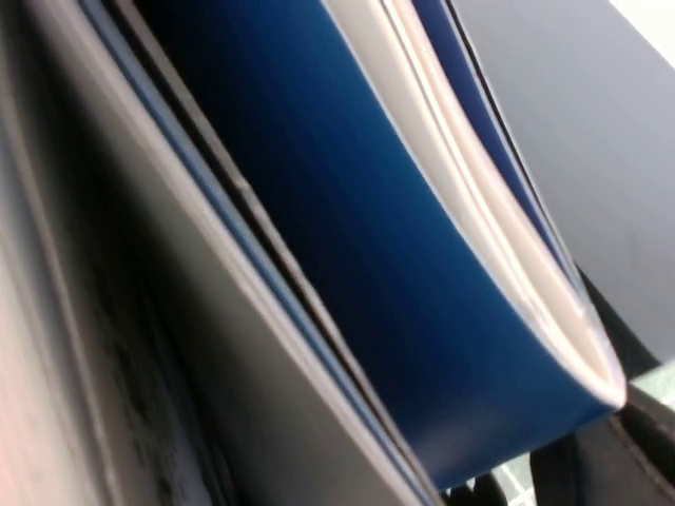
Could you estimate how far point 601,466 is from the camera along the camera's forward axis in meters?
0.08

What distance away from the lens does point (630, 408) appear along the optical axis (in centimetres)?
9.9

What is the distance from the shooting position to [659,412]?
97mm

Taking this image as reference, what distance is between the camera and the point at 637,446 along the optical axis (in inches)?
3.55

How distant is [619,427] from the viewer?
94 mm

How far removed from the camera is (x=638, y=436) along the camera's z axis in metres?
0.09

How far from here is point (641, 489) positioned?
0.08 m
